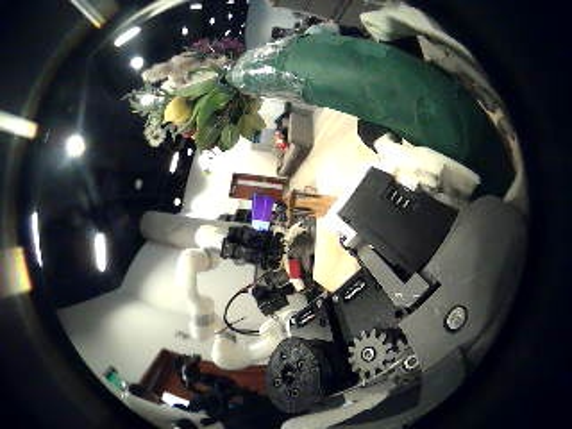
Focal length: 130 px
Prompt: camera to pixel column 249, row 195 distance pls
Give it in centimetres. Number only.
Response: 368

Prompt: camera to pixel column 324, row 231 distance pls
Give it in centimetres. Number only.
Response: 82

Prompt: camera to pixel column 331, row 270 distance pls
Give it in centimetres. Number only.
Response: 67

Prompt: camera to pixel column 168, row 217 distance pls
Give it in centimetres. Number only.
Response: 226

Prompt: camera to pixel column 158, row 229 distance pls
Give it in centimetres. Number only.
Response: 223

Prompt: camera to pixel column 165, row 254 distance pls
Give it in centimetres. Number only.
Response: 198

